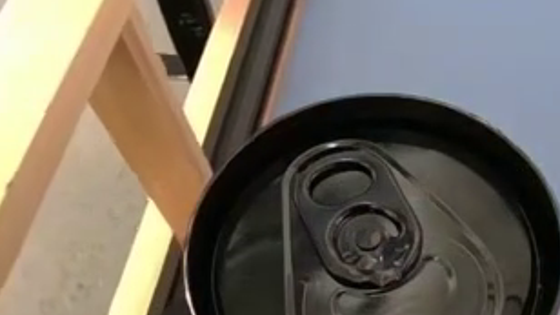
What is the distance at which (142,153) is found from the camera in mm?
171

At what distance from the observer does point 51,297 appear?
116.8 cm

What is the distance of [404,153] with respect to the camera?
0.321ft

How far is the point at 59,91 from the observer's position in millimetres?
110

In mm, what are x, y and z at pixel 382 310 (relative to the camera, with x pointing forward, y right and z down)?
(82, 15, 22)

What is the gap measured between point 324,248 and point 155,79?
0.083 metres

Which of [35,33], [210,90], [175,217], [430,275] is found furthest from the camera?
[210,90]

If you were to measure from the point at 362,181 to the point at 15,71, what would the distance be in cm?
6.8

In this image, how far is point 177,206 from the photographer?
191mm

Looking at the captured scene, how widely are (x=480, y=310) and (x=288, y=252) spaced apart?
0.097 ft

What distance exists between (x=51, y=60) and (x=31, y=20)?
0.014 metres

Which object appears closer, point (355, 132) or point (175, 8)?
point (355, 132)

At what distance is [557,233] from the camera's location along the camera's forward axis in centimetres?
8.2

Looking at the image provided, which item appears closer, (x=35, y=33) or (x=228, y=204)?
(x=228, y=204)

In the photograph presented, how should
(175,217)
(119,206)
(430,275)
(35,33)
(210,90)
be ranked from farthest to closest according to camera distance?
(119,206)
(210,90)
(175,217)
(35,33)
(430,275)

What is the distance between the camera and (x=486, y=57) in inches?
13.03

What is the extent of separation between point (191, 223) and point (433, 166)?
40 mm

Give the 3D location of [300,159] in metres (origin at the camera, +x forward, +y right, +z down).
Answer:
(0.096, 0.003, 0.000)

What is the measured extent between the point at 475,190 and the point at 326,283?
28 millimetres

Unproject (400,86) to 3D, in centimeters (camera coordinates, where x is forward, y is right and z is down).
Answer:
(32.7, 6.7, -3.9)

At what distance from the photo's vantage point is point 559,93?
308mm

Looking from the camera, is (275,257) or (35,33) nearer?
(275,257)

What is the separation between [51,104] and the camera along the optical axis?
108mm
